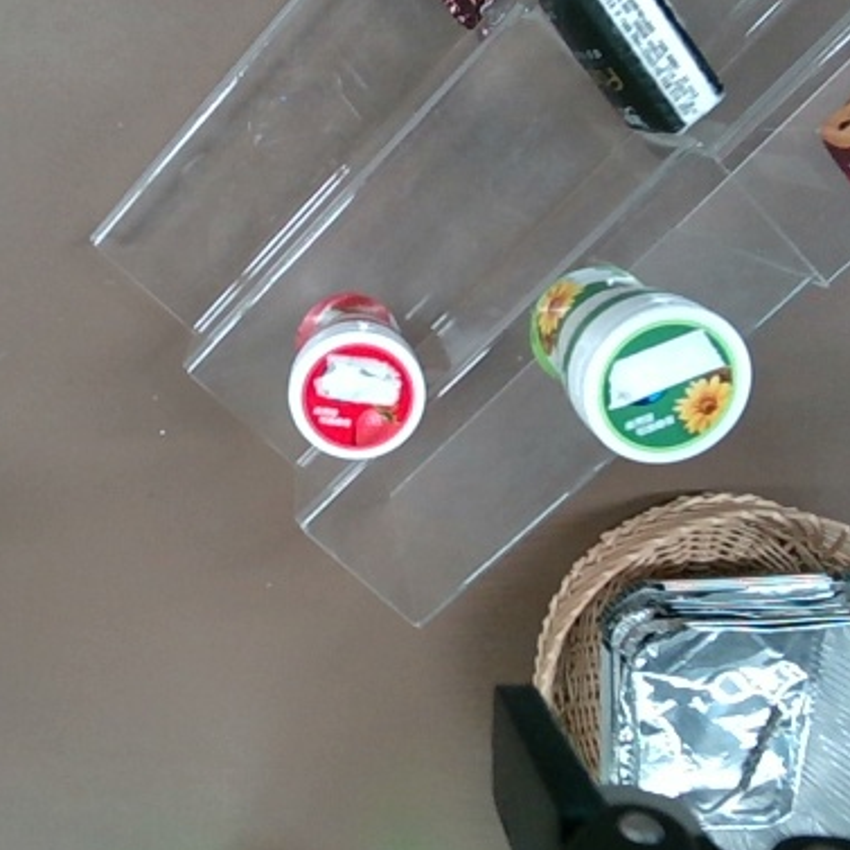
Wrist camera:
<question>If image x increased to the left instead, would the x of the green gum at (654, 373) minus the x of the red gum at (355, 386) be positive or negative?
[A] positive
[B] negative</question>
<answer>[B] negative</answer>
<question>To set a cup down right next to the green gum at (654, 373), which side of the image should it go on, right or left?
[A] left
[B] right</question>
<answer>[B] right</answer>
